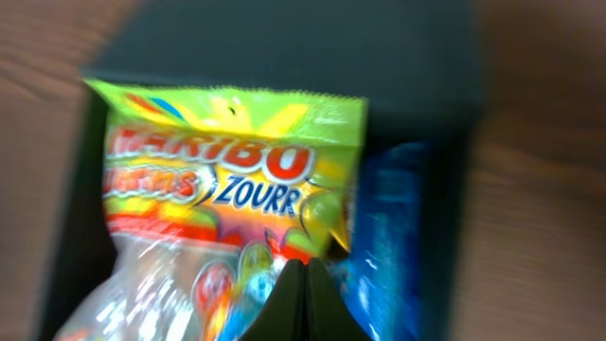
From where the camera sits, does pixel (319, 102) lie nearer than pixel (474, 13)?

Yes

How much distance lies between pixel (512, 235) and pixel (237, 279), point to point? I need it in cm.

17.3

Is pixel (385, 165) or pixel (237, 279) the nearer one?

pixel (237, 279)

camera to pixel (512, 235) distance pls
I need it in cm.

19.3

